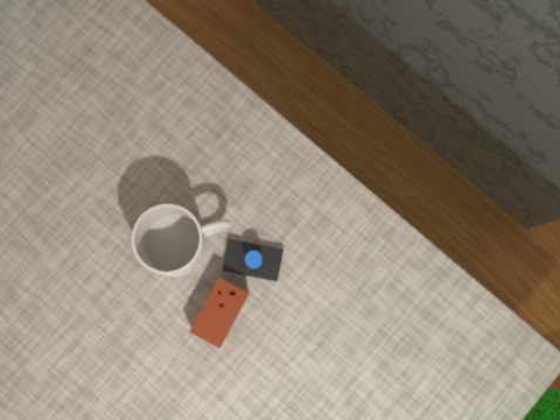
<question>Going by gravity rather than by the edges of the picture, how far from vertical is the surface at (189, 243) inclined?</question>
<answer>90 degrees</answer>
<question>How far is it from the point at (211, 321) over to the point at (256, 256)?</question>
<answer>9.7 centimetres</answer>
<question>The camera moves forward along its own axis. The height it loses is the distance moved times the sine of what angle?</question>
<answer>83 degrees</answer>
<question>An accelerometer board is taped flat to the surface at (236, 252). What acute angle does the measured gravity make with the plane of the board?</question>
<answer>90 degrees</answer>
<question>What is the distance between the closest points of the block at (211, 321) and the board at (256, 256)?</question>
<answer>0.9 centimetres</answer>
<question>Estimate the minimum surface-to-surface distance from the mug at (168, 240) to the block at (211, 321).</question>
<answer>3.2 centimetres</answer>
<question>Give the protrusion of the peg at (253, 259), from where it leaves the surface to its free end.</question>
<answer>3.3 centimetres</answer>
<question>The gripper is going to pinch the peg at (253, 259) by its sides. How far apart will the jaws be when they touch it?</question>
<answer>2.1 centimetres</answer>
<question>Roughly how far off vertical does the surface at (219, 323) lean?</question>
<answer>90 degrees</answer>
